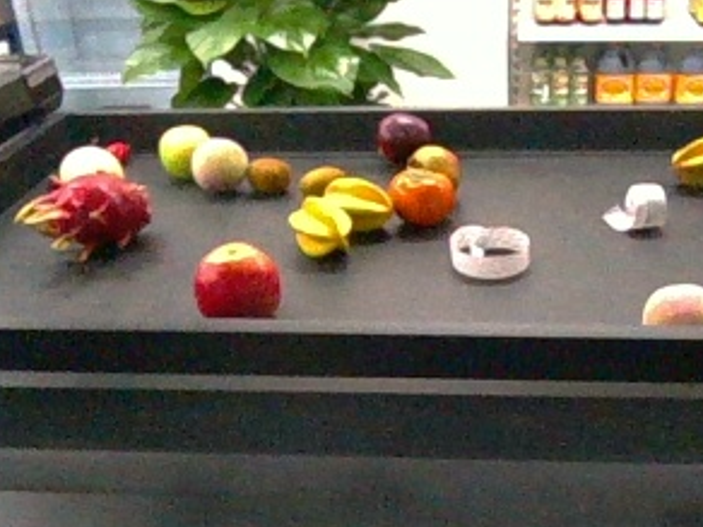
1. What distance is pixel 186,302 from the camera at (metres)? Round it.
1.14 m
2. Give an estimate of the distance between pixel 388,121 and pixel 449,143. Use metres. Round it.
0.11 m
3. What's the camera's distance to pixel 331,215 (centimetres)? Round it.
123 cm
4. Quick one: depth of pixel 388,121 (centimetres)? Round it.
149 cm
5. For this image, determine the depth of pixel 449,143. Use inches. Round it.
60 in
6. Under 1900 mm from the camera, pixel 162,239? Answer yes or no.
Yes
